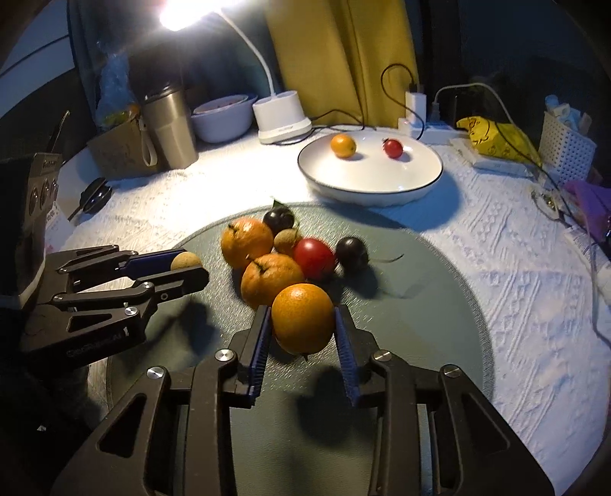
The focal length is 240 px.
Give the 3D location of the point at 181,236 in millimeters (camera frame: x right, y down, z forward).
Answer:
(-137, -16, 243)

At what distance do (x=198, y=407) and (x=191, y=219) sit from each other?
9.73 inches

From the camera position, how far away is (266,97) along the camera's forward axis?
1.257 ft

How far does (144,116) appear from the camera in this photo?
0.923 feet

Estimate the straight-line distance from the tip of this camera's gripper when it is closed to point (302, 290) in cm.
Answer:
2.7

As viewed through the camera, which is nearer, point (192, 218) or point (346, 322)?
point (346, 322)

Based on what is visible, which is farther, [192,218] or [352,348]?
[192,218]

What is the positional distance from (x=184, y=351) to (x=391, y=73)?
46.3cm

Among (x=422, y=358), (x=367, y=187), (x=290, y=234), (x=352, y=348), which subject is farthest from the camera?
(x=367, y=187)

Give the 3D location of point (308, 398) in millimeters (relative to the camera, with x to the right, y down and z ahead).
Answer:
(4, 84, 114)

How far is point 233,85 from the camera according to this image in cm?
41.9

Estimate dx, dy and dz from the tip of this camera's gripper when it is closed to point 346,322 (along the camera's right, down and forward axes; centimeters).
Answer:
(1.8, -0.5, -3.0)

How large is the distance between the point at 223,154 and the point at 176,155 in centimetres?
8.6

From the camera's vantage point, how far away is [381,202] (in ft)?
0.665

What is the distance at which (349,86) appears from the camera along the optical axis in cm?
33.9

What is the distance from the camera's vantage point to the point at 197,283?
0.492ft

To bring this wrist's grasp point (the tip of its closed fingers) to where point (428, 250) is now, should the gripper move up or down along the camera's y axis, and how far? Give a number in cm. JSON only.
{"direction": "up", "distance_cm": 3.7}

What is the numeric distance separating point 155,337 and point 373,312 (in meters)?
0.165

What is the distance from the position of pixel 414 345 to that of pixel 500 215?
0.188 metres

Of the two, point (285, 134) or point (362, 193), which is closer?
point (362, 193)

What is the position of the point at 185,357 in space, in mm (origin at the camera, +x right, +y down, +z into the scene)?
(-82, 75, 138)

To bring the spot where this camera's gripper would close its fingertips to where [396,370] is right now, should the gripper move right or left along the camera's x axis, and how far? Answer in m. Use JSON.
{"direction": "right", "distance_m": 0.030}

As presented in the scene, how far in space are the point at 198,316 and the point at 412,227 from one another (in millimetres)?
197

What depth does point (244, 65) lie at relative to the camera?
329mm

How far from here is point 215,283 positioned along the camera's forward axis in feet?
0.602

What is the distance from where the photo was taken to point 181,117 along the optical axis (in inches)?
12.23

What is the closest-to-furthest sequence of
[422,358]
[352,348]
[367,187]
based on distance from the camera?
[352,348] → [422,358] → [367,187]
